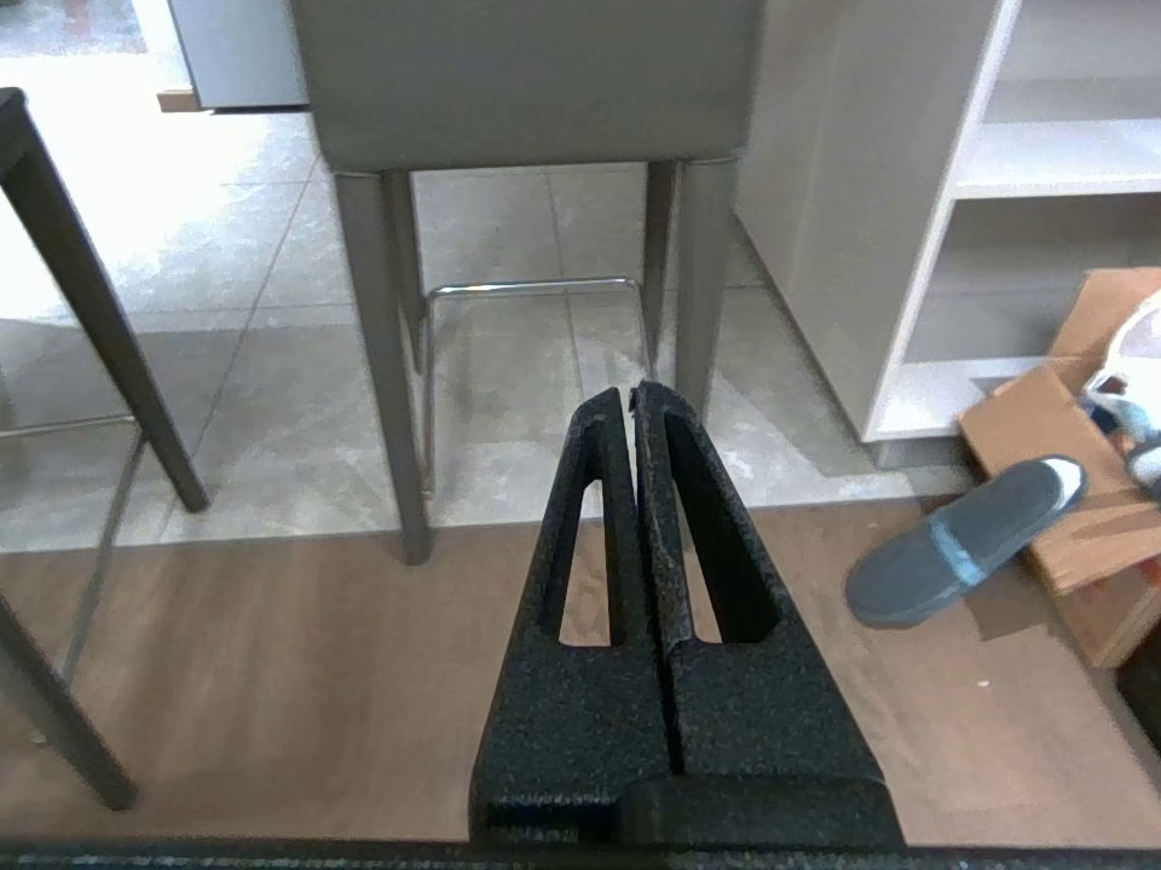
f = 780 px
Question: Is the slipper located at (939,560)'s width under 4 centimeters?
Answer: No.

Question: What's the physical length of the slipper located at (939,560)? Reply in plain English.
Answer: The length of the slipper located at (939,560) is about 29.4 centimeters.

